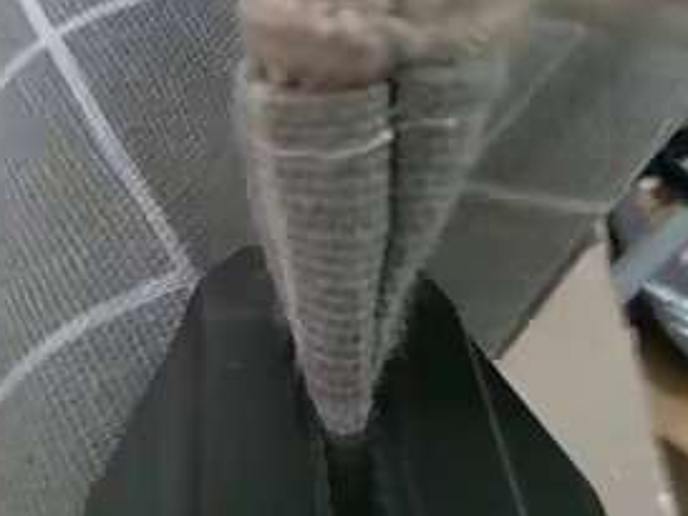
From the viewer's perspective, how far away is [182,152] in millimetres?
108

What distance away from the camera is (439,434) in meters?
0.07

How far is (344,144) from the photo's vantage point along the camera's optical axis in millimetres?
63

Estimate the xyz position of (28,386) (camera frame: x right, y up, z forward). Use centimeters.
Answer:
(-3.1, -1.3, 9.7)

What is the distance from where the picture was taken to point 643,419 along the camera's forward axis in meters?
0.25

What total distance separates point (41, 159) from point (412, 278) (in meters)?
0.06

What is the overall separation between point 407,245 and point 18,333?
51 mm

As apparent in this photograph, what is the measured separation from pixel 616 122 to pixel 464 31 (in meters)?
0.05

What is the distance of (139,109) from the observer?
0.367 feet

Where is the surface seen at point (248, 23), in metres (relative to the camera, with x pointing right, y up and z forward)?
(-0.006, 0.015, 0.064)

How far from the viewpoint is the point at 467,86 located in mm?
64

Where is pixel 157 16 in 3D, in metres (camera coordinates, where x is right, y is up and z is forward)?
(-0.023, 0.029, 0.118)

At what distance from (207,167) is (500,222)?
0.106 feet

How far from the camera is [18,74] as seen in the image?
0.12 metres

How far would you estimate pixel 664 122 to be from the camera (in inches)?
4.64

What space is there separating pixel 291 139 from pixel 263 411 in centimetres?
1.8

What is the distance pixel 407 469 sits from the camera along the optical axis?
0.07m
